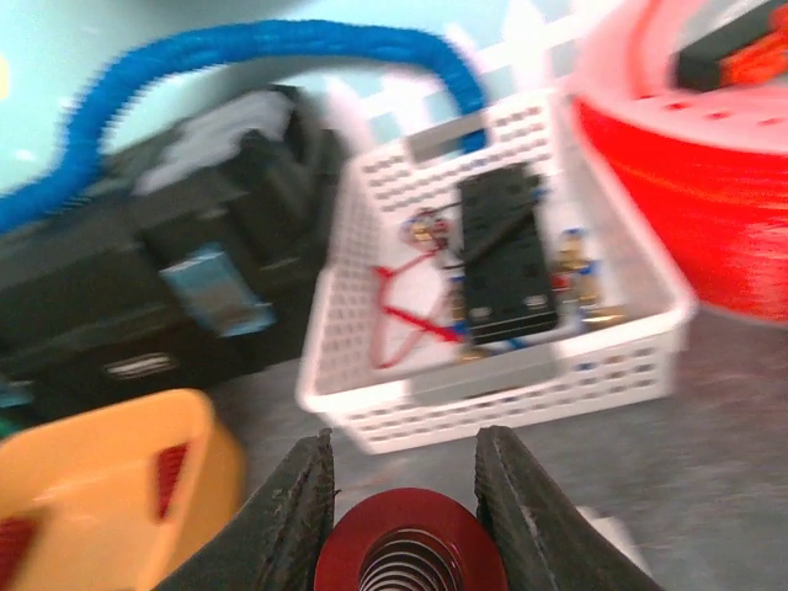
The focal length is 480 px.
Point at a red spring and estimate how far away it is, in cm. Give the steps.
Position in the image: (406, 538)
Edge pixels: (328, 539), (490, 539)
Size in the image = 490 - 328 = 162 px
Physical size ~ 2.7 cm
Depth = focal length * physical size / size in the image = 480 * 2.7 / 162 = 8.0 cm
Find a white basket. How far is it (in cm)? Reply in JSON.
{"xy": [427, 400], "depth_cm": 24.8}
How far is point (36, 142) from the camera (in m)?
0.48
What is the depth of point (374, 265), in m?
0.45
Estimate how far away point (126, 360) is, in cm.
39.8
